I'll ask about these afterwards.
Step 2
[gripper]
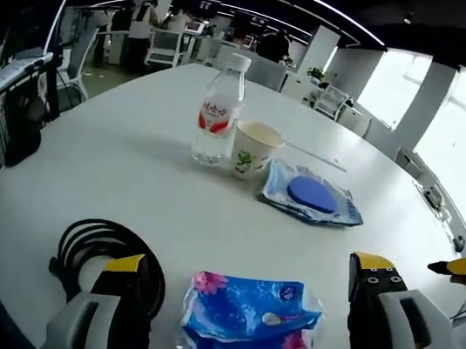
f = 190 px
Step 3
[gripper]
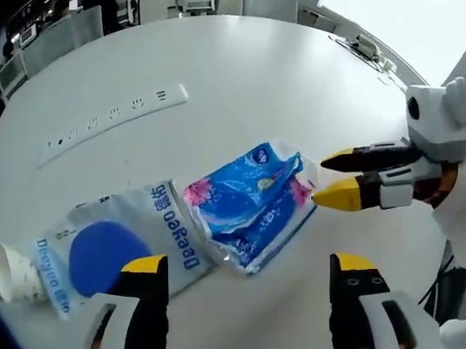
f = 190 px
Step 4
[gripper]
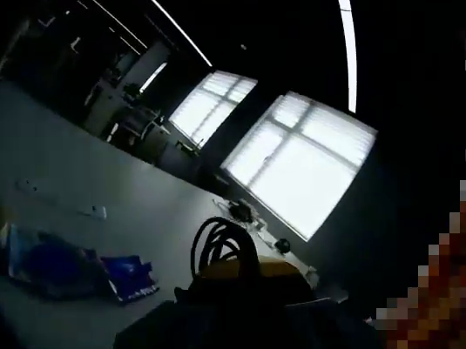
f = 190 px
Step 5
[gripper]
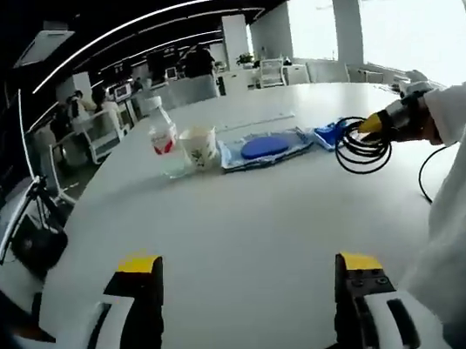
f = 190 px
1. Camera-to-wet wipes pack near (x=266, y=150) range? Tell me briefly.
Estimated at 387 mm.
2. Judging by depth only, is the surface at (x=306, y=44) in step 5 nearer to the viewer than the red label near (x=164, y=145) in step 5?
No.
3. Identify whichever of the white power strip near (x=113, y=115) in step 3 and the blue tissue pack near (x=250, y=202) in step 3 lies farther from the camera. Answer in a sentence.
The white power strip is further away.
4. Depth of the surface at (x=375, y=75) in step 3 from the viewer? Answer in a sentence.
Its depth is about 595 mm.
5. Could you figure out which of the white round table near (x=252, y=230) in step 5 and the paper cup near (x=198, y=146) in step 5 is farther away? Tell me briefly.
Looks like the paper cup.
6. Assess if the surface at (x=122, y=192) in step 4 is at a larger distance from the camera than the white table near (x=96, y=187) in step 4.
Yes.
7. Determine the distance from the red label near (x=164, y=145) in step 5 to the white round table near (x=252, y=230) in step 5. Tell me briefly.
230 mm or so.
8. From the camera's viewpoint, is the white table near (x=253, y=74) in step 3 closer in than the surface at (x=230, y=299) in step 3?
No.
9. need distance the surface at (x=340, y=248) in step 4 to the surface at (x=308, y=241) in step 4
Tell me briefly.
414 mm or so.
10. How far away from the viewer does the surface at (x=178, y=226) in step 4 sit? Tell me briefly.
Somewhere near 717 mm.
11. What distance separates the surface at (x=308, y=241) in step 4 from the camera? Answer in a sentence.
It's roughly 1982 mm from the lens.
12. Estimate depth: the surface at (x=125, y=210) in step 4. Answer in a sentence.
Its depth is about 530 mm.
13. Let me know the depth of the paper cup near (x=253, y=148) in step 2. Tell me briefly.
Around 253 mm.
